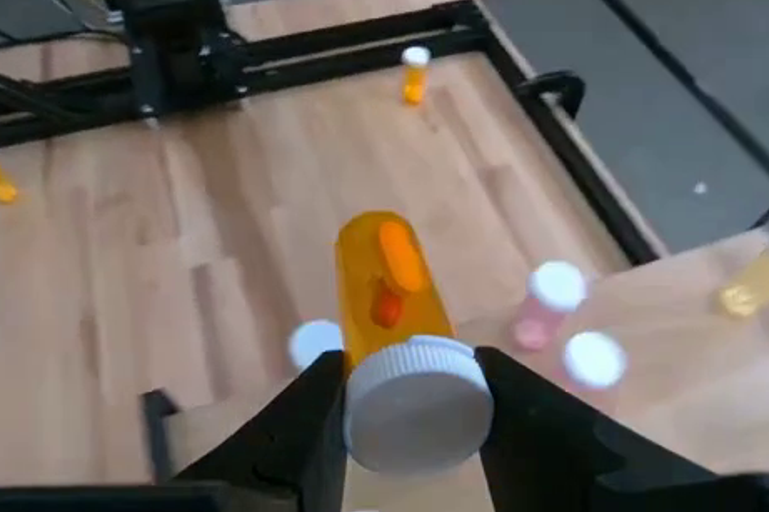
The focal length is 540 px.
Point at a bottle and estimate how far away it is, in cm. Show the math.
Pixel: (557, 281)
Endpoints: (528, 291), (563, 319)
Span in the image = sqrt((563 - 528)^2 + (319 - 291)^2) = 45 px
Physical span: about 2.3 cm
Depth = focal length * physical span / span in the image = 540 * 2.3 / 45 = 27.6 cm
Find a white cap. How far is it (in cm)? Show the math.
Pixel: (416, 392)
Endpoints: (418, 337), (418, 472)
Span in the image = 472 - 337 = 135 px
Physical span: about 2.4 cm
Depth = focal length * physical span / span in the image = 540 * 2.4 / 135 = 9.6 cm
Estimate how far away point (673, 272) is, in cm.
34.5
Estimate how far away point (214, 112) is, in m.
0.623
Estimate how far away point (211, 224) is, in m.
0.541
